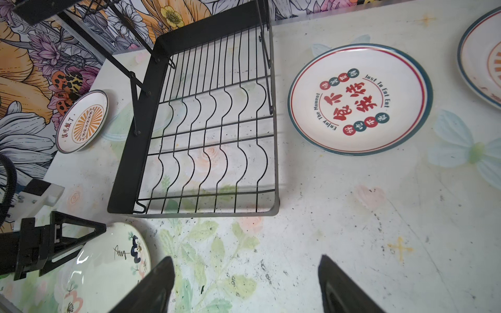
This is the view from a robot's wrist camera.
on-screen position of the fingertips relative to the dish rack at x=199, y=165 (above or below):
below
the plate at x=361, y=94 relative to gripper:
right 0.199 meters, up 0.056 meters and forward 0.251 meters
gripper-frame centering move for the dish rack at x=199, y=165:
left 0.089 meters and down 0.070 meters
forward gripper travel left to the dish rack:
0.251 meters
